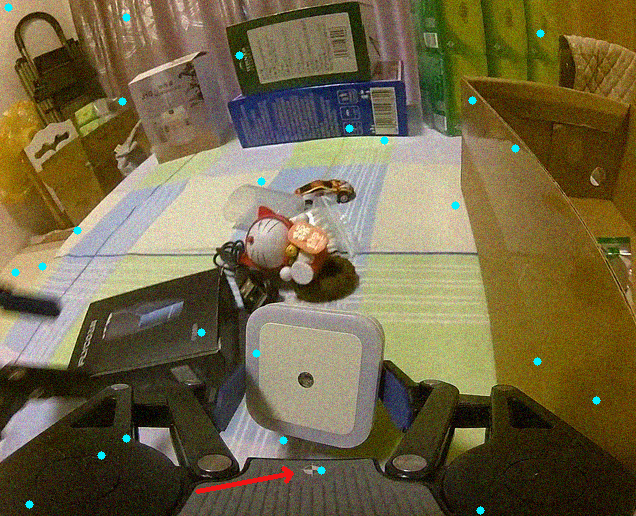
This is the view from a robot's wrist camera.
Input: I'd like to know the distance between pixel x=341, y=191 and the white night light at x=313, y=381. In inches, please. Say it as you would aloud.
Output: ten inches
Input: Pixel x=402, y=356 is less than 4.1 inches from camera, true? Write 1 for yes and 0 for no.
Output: 0
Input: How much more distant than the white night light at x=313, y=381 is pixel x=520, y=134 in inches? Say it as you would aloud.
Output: six inches
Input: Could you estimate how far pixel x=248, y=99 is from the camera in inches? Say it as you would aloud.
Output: nineteen inches
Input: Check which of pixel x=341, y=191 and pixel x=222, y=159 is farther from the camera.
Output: pixel x=222, y=159
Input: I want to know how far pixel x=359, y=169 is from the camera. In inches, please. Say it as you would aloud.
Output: sixteen inches
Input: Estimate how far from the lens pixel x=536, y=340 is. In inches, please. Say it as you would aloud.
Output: four inches
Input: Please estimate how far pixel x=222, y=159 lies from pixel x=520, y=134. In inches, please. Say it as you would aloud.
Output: seventeen inches
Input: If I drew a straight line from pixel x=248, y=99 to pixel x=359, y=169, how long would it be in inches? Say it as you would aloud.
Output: nine inches
